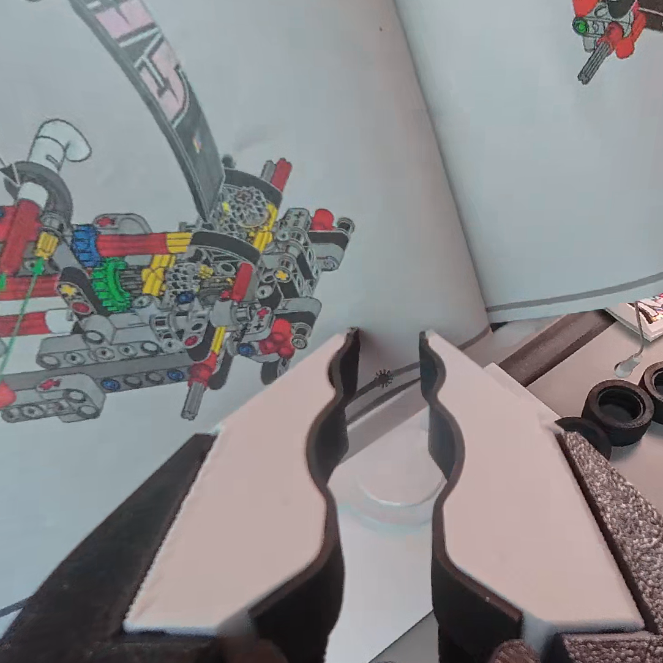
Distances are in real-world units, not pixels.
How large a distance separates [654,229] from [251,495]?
153mm

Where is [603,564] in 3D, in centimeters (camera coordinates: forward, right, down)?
(6.3, 3.9, 3.3)

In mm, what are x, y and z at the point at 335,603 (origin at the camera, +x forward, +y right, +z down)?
(71, 1, 41)

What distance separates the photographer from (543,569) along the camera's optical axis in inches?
2.49

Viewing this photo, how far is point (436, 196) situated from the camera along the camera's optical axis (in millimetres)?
156

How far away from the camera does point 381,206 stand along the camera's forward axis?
0.149 meters

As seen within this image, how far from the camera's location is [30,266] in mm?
130

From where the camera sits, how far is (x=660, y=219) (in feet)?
0.504

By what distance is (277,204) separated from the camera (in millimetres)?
141

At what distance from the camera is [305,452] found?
0.296 feet

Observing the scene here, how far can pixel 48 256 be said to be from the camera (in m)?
0.131

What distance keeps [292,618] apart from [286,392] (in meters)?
0.050

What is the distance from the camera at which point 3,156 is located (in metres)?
0.125

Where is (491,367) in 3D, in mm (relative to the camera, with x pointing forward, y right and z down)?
(367, 127, 29)
